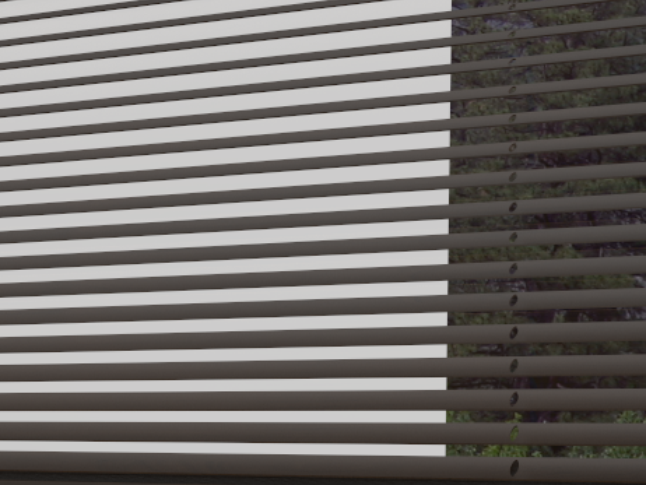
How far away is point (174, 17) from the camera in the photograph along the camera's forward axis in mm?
1662

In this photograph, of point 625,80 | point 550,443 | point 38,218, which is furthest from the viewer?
point 38,218

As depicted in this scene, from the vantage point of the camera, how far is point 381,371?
135cm

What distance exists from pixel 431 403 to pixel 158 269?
0.42m

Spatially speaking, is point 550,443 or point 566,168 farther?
point 566,168

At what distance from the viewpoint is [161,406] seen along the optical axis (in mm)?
1425

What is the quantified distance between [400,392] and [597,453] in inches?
8.5

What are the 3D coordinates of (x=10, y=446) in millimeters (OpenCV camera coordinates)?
(-390, 254, 1553)

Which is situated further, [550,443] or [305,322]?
[305,322]

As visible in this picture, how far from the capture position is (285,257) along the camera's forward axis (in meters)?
1.50

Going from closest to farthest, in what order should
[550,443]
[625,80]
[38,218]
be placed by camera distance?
[550,443] < [625,80] < [38,218]

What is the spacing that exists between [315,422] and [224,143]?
1.18 ft

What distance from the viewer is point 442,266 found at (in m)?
1.39

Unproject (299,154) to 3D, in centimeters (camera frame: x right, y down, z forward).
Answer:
(-3, -11, 154)

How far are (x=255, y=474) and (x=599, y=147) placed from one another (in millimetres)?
512

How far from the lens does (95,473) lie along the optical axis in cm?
148

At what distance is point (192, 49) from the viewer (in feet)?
5.37

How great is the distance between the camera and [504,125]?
138 cm

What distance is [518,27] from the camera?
1.49m

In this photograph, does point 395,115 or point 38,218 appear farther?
point 38,218

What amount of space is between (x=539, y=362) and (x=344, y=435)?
0.22m

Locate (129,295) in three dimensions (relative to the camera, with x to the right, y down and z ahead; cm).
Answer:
(-24, 7, 156)

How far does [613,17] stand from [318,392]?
21.9 inches
